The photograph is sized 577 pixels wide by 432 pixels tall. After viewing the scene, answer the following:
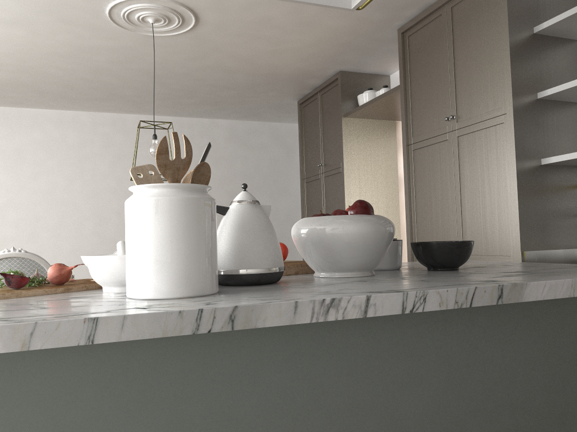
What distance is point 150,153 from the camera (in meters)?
3.33

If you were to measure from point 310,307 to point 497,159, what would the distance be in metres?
2.41

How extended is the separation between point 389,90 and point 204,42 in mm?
1486

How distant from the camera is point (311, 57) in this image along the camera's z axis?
4.25m

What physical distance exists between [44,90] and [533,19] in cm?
435

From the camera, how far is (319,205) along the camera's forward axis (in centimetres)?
516

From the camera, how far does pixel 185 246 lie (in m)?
0.90

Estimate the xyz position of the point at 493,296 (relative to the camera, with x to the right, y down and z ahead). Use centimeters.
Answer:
(39, 15, 95)

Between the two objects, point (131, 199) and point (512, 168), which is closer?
point (131, 199)

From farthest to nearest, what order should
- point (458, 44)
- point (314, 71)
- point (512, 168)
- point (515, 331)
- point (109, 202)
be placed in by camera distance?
point (109, 202), point (314, 71), point (458, 44), point (512, 168), point (515, 331)

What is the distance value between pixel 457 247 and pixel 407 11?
2.62 m

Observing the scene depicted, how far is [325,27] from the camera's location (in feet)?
12.0

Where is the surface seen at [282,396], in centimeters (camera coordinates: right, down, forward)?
(-1, 32, 88)

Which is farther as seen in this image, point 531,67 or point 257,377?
point 531,67

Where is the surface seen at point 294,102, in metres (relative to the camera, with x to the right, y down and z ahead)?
(0.07, -1.29, 5.63)

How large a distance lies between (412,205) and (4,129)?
14.6 ft

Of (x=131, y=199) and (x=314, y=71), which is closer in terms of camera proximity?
(x=131, y=199)

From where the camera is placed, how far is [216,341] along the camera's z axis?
2.78 ft

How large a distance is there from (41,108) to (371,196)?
3768 mm

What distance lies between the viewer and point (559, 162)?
106 inches

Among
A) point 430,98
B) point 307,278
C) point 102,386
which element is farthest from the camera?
point 430,98

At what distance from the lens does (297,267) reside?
4.63 ft

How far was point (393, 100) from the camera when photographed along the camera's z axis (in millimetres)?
4094
